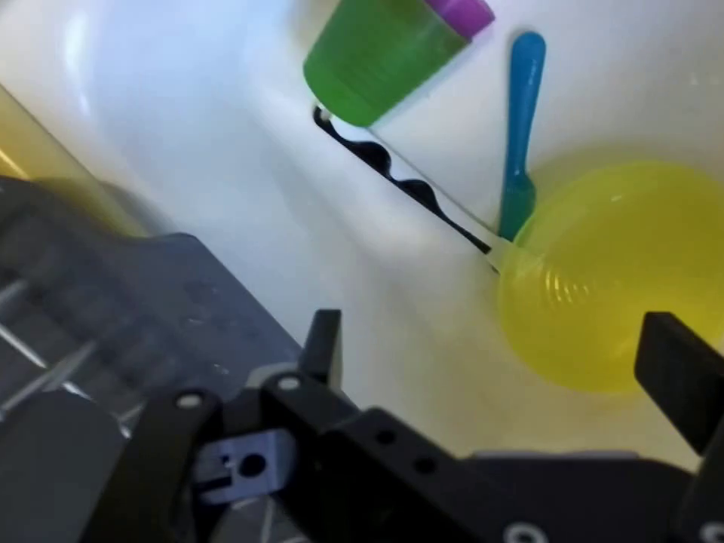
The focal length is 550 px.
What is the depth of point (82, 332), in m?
0.225
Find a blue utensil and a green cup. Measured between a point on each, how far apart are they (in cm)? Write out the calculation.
Blue utensil: pixel (529, 50), depth ≈ 36.1 cm
Green cup: pixel (388, 42), depth ≈ 30.3 cm
Offset in the image plane ≈ 9.4 cm
Depth offset = 36.1 - 30.3 = 5.8 cm
Distance = √(offset in the image plane² + depth offset²) = √(9.4² + 5.8²) = 11.0 cm
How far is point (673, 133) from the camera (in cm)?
38.3
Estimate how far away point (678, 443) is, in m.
0.412
